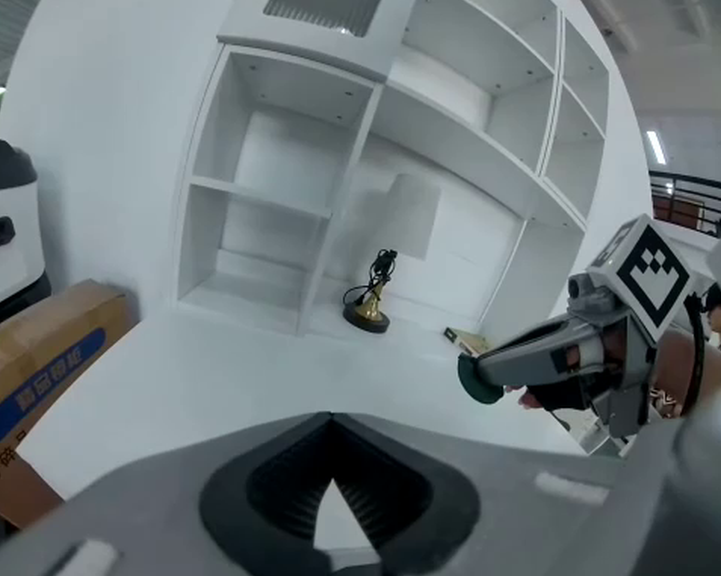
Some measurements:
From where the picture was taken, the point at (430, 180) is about 64.9 centimeters away.
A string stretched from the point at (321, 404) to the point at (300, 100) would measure 61.2 centimeters.
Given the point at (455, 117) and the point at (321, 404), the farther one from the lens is the point at (455, 117).
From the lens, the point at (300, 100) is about 42.4 centimeters away.
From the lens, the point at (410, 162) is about 61.9 centimeters away.
